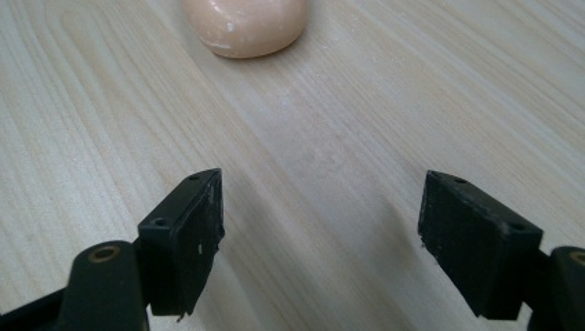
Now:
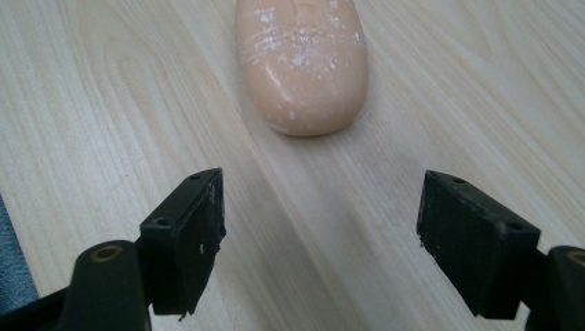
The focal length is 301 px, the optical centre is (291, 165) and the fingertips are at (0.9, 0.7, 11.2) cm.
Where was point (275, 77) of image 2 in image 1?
out of view
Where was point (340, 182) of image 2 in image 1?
[293, 99]
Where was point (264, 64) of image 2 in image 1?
out of view
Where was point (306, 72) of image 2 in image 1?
out of view
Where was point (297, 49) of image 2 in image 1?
out of view
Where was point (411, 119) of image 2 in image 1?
[361, 35]
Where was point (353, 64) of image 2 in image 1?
out of view
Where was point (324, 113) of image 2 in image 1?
[263, 21]
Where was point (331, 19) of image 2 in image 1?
out of view
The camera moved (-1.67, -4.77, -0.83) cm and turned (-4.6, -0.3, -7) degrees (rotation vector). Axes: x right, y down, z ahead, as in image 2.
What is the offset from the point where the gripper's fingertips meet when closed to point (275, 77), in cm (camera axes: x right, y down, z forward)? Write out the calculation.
Same point in image 1: out of view, so can't triangulate
Depth ~ 12.3 cm
Right of the camera = (x - centre x) * depth / focal length = (275 - 291) * 12.3 / 301 = -0.7 cm
Down from the camera = (y - centre y) * depth / focal length = (77 - 165) * 12.3 / 301 = -3.6 cm
From the fingertips = (right, down, depth) - fingertips = (-0.7, -3.6, 12.3) - (0.9, 0.7, 11.2) = (-1.6, -4.3, 1.1) cm
Between the fingers? no
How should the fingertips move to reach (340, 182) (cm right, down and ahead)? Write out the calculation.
Same point in image 1: (293, 99)
Lens distortion: small
Corrected for the turn = (293, 99) rotated by (4.6, 0.3, 7) degrees = (304, 74)
Disparity in y = 74 - 182 = -108 px
Pixels from centre = 74 - 165 = -91 px
Depth = (focal length * move down - pixels from centre * move ahead) / disparity = (301 * (-4.77) - (-91) * (-0.83)) / (-108) = (-1435.77 - 75.53) / (-108) = -1511.3 / (-108) = 14.0 cm
Right of the camera = (x - centre x) * depth / focal length = (340 - 291) * 14.0 / 301 = 2.3 cm
Down from the camera = (y - centre y) * depth / focal length = (182 - 165) * 14.0 / 301 = 0.8 cm
From the fingertips = (right, down, depth) - fingertips = (2.3, 0.8, 14.0) - (0.9, 0.7, 11.2) = (1.4, 0.1, 2.8) cm
Between the fingers? no
